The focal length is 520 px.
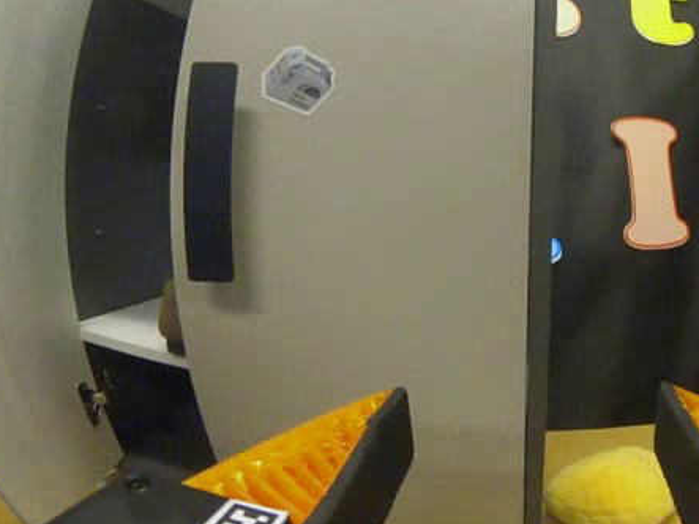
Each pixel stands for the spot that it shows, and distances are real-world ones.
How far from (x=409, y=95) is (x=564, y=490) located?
675mm

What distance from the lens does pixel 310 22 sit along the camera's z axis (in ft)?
0.944

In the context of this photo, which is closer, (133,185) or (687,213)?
(133,185)

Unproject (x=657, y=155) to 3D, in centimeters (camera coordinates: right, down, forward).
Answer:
(64.1, -24.9, 89.9)

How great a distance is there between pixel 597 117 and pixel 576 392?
699mm

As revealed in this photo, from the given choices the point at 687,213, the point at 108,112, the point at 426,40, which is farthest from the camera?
the point at 687,213

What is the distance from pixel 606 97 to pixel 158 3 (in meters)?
0.916

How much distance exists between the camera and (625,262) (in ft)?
3.093

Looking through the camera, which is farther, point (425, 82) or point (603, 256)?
point (603, 256)

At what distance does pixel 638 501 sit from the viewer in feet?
1.878

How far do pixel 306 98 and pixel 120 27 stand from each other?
0.406 metres

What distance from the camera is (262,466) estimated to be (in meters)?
0.118

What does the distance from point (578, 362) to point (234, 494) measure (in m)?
1.048

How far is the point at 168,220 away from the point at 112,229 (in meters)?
0.123

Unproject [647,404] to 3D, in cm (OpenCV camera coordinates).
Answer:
(64.4, 40.4, 98.3)

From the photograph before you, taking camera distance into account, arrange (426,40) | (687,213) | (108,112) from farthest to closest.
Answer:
(687,213)
(108,112)
(426,40)

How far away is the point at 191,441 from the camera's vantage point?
2.064 ft

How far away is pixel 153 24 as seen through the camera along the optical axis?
0.584 metres

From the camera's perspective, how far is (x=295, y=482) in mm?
112

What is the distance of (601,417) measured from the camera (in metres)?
1.013

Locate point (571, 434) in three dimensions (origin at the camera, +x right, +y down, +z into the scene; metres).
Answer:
(0.451, 0.453, 0.992)

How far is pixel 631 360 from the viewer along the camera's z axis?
0.972 meters
